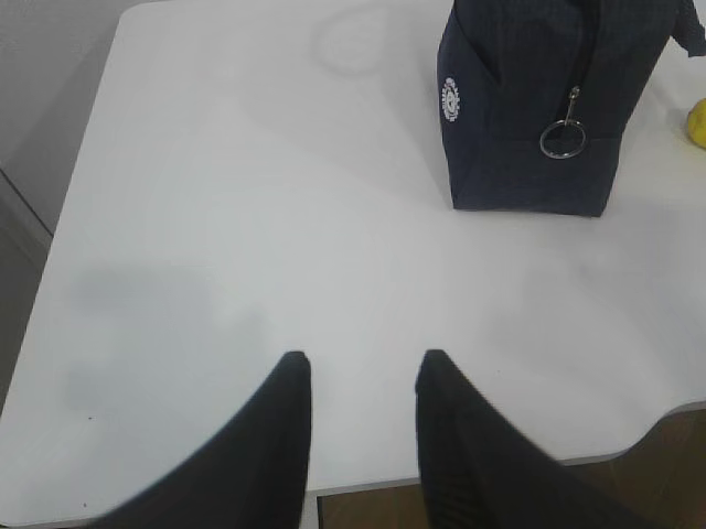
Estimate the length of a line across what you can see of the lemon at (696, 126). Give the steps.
True size ~ 3.5 cm
Edges: (696, 104), (696, 144)
Apparent size = 144 - 104 = 40 px
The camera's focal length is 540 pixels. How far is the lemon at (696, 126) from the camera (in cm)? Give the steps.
Distance from the camera = focal length * true size / apparent size = 540 * 3.5 / 40 = 47.2 cm
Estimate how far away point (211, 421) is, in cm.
36.2
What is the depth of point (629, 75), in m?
0.350
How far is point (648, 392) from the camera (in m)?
0.356
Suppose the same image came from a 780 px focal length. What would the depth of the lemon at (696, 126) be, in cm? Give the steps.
Distance from the camera = focal length * true size / apparent size = 780 * 3.5 / 40 = 68.2 cm
